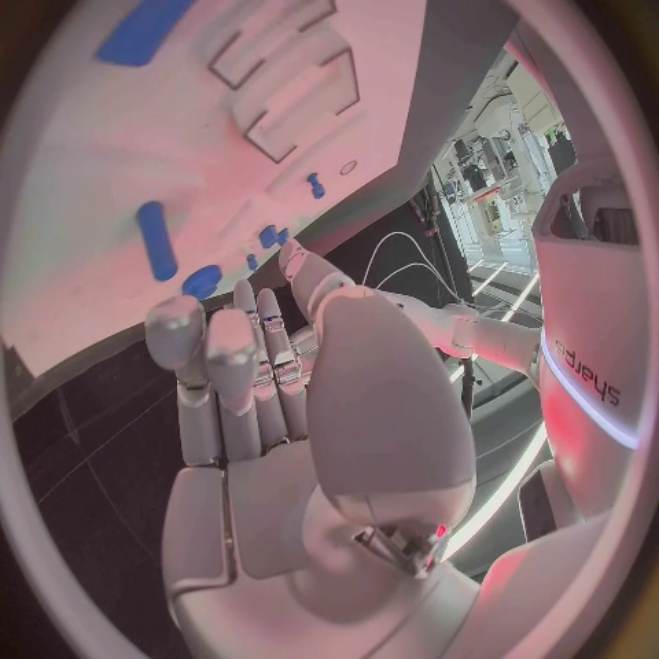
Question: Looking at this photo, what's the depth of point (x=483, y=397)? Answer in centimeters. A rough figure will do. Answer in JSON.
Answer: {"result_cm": 256}

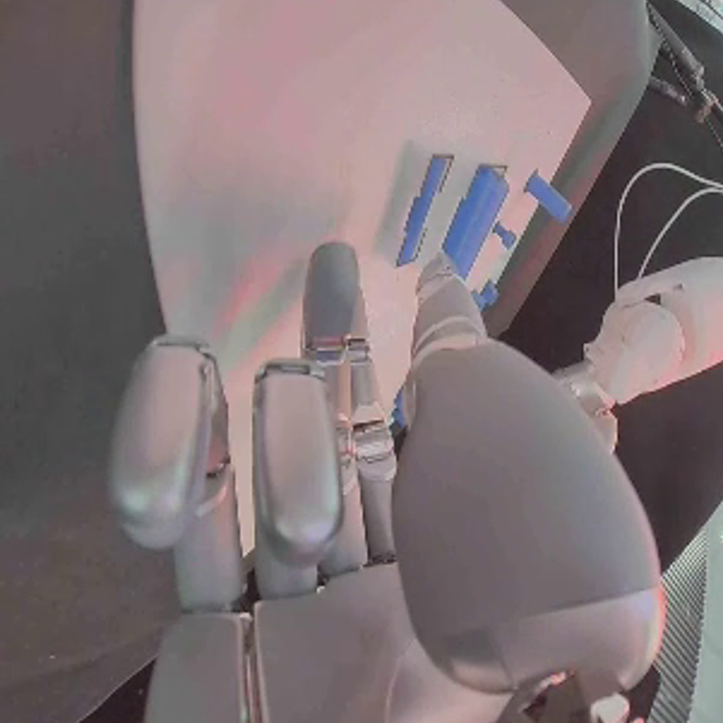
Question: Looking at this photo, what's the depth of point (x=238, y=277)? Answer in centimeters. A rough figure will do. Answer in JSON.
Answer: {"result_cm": 12}

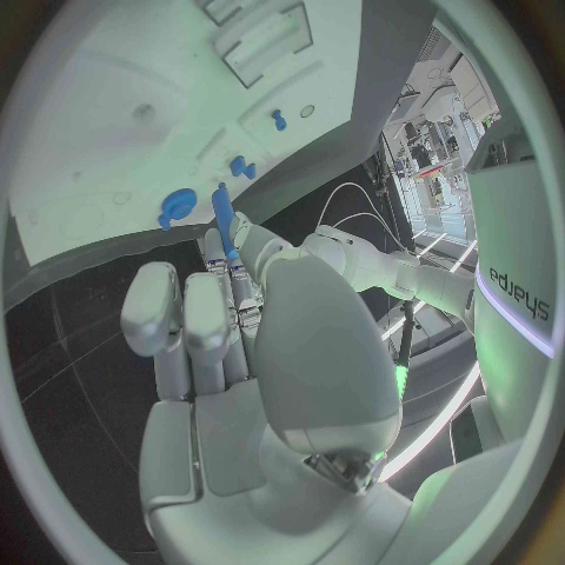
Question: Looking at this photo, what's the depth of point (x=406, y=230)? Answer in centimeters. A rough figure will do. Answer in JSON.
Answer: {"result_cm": 108}

